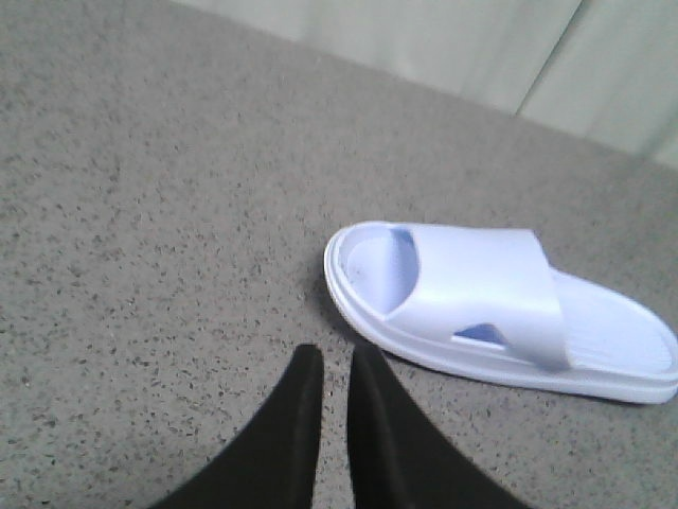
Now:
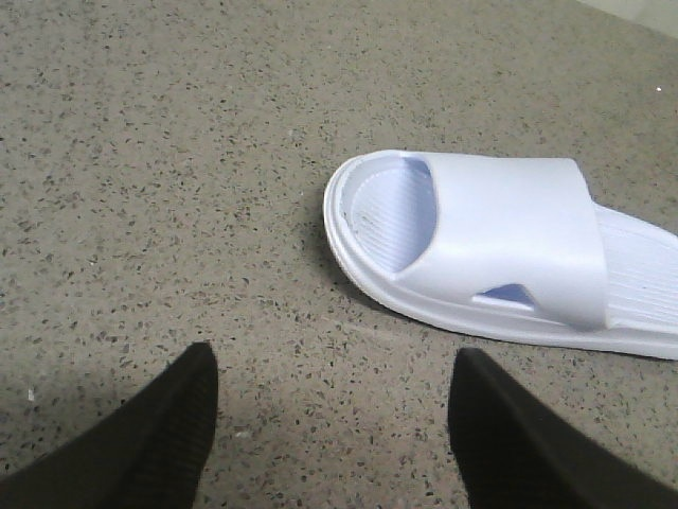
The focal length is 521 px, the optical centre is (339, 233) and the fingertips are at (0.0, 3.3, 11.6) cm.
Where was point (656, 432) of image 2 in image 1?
[626, 466]
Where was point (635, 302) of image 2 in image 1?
[594, 348]
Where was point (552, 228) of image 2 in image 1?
[515, 279]
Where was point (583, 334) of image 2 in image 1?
[551, 375]
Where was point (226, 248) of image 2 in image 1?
[240, 296]
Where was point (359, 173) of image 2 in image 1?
[353, 237]
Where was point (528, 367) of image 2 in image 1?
[505, 405]
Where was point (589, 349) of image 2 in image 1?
[560, 392]
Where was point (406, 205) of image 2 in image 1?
[393, 263]
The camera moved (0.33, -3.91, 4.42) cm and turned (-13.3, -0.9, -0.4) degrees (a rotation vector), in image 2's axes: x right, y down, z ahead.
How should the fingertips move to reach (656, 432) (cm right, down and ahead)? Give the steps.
In image 1: (626, 466)
Lens distortion: small
Without the rotation = (626, 466) rotated by (13.3, 0.9, 0.4) degrees = (615, 335)
Disparity in y = 335 − 432 = -97 px
Pixels from centre = 335 − 233 = 102 px
Depth = (focal length × move down − pixels from centre × move ahead) ÷ disparity = (521 × (-3.91) − 102 × 4.42) ÷ (-97) = (-2037.11 − 450.84) ÷ (-97) = -2487.95 ÷ (-97) = 25.6 cm
Right of the camera ≈ 15.3 cm
Down from the camera ≈ 9.7 cm
From the fingertips = (right, down, depth) − fingertips = (15.3, 9.7, 25.6) − (0.0, 3.3, 11.6) = (15.3, 6.4, 14.0) cm
Between the fingers? no
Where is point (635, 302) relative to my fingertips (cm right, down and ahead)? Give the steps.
In image 1: (594, 348)
Lens distortion: small
Without the rotation = (594, 348) rotated by (13.3, 0.9, 0.4) degrees = (598, 227)
Disparity in y = 227 − 302 = -75 px
Pixels from centre = 227 − 233 = -6 px
Depth = (focal length × move down − pixels from centre × move ahead) ÷ disparity = (521 × (-3.91) − (-6) × 4.42) ÷ (-75) = (-2037.11 − (-26.52)) ÷ (-75) = -2010.59 ÷ (-75) = 26.8 cm
Right of the camera ≈ 15.0 cm
Down from the camera ≈ 3.5 cm
From the fingertips = (right, down, depth) − fingertips = (15.0, 3.5, 26.8) − (0.0, 3.3, 11.6) = (15.0, 0.2, 15.2) cm
Between the fingers? no
